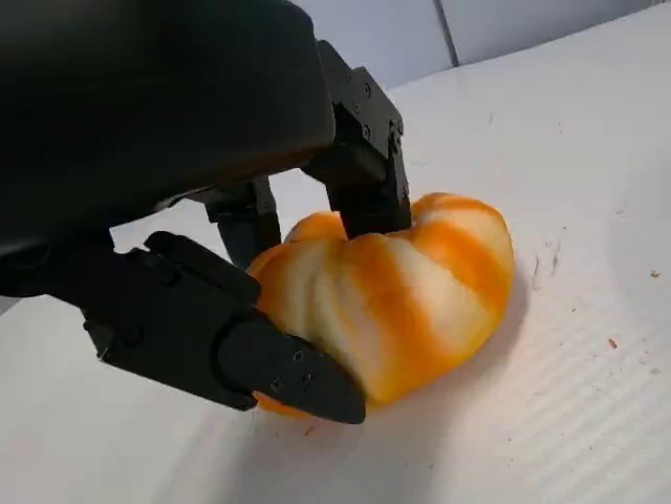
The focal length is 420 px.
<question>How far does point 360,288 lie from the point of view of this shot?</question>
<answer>roughly 12 cm</answer>
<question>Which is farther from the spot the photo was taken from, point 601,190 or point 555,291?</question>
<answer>point 601,190</answer>
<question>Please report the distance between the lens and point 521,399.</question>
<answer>roughly 12 cm</answer>
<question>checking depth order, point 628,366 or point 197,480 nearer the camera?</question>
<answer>point 628,366</answer>
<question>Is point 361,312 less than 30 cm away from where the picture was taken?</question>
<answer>yep</answer>
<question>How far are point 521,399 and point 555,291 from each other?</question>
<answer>roughly 5 cm</answer>
